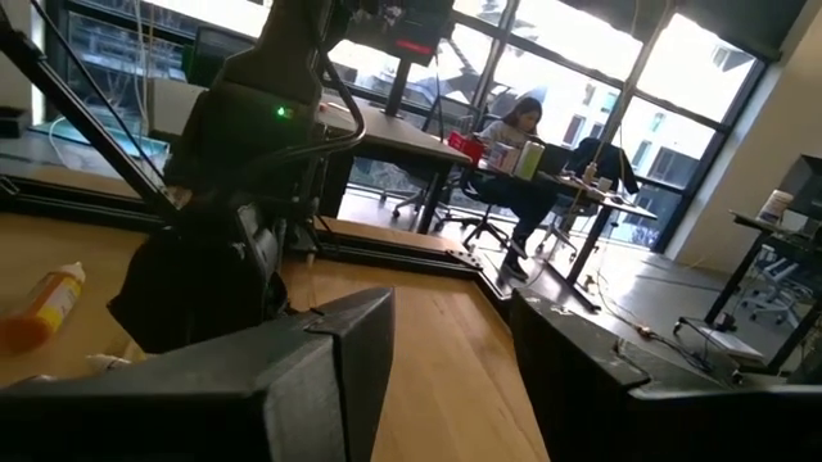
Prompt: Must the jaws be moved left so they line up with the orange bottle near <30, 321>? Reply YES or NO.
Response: YES

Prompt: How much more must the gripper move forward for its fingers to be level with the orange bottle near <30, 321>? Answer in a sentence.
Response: The remaining forward travel before the fingers are even with the orange bottle near <30, 321> is 8 inches.

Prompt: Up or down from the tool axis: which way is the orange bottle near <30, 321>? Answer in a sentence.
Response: In the tool frame, pointing straight at the orange bottle near <30, 321> requires the gripper to move down.

